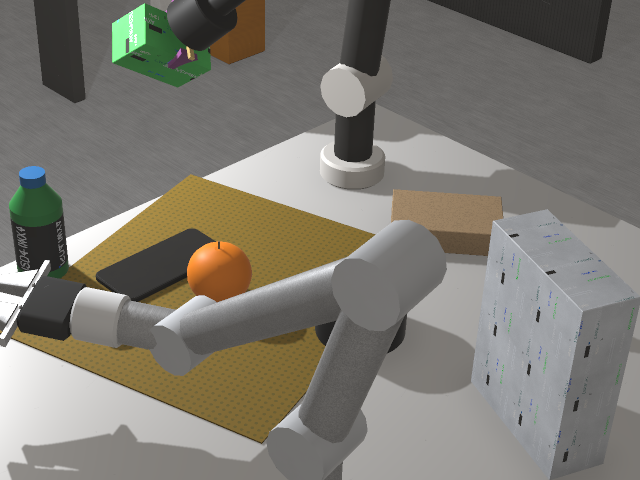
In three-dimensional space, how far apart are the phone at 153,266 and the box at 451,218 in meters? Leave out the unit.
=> 0.38
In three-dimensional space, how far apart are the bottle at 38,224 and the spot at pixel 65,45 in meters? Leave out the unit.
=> 1.85
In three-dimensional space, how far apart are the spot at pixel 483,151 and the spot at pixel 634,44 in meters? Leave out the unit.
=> 0.90
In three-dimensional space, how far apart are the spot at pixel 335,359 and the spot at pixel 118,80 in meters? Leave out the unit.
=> 2.57
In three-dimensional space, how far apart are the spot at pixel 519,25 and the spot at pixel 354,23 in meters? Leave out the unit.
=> 2.26
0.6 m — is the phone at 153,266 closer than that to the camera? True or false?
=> false
